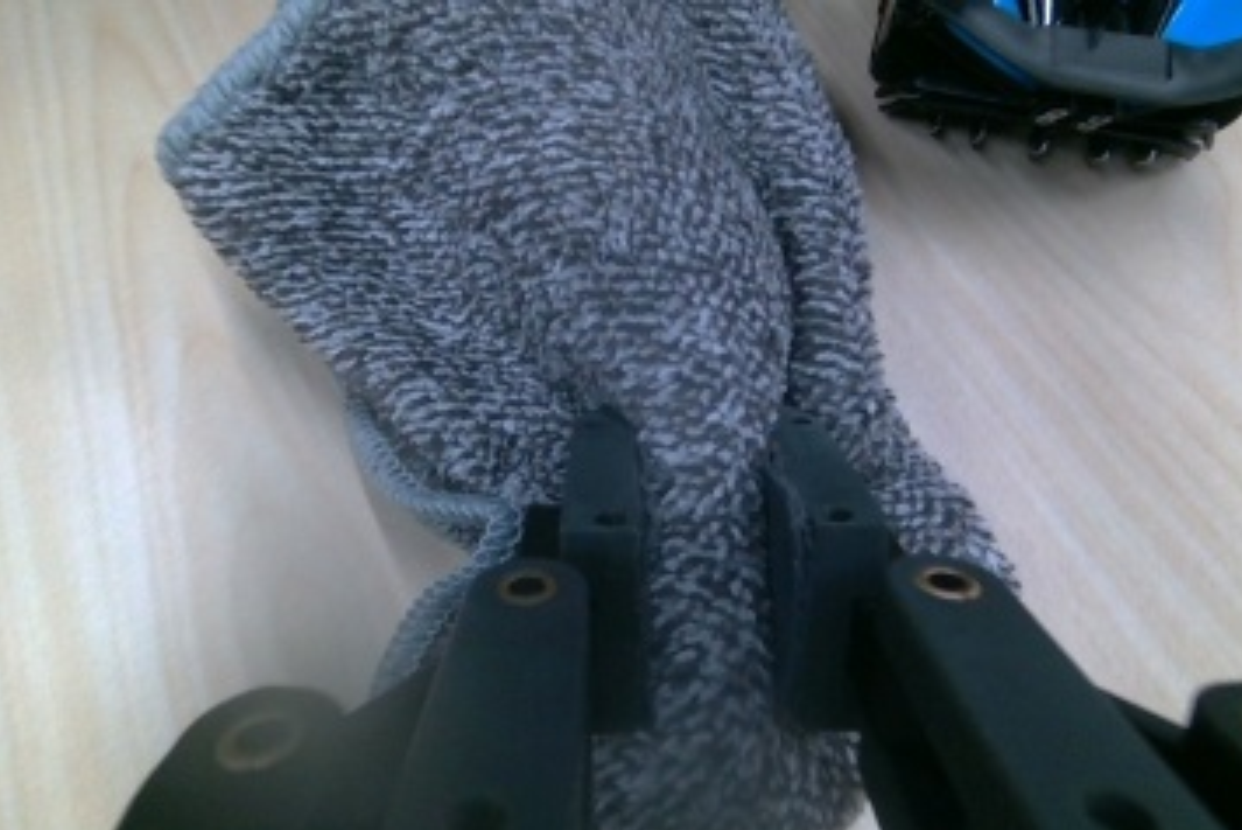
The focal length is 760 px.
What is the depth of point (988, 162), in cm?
14.7
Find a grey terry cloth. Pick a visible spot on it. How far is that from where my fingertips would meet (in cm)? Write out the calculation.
Where the fingertips would meet: pixel (685, 463), depth ≈ 11.2 cm
Grey terry cloth: pixel (519, 187), depth ≈ 9.9 cm
Forward = object depth - fingertip depth = 9.9 - 11.2 = -1.3 cm
Right of the fingertips ≈ -2.2 cm
Down from the fingertips ≈ -3.7 cm
Straight-line distance = sqrt(forward^2 + right^2 + down^2) = sqrt((-1.3)^2 + (-2.2)^2 + (-3.7)^2) = 4.5 cm
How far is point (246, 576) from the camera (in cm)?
12.6
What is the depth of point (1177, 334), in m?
0.134
